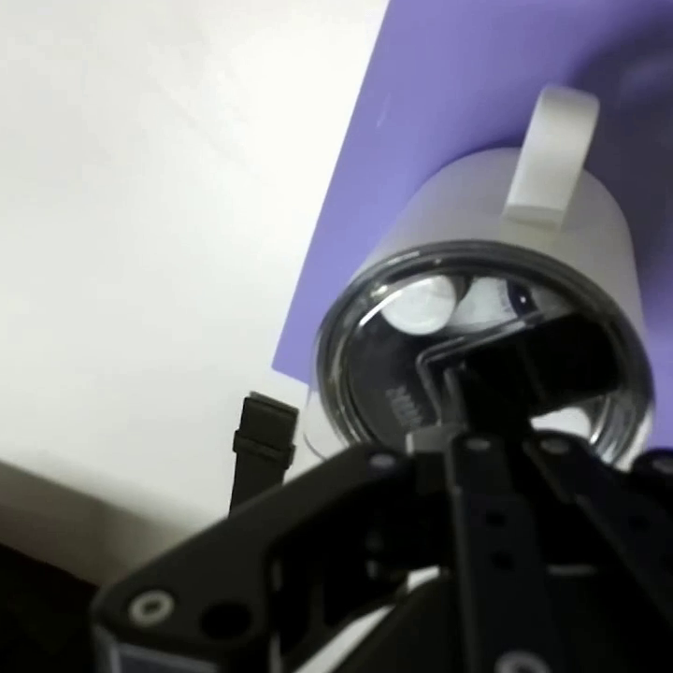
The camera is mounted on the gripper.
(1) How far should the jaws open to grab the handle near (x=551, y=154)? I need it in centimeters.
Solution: It's about 1.5 centimeters across.
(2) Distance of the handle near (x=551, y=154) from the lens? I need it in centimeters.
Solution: Approximately 16.0 centimeters.
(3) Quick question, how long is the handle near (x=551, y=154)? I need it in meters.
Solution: It's 0.034 meters long.
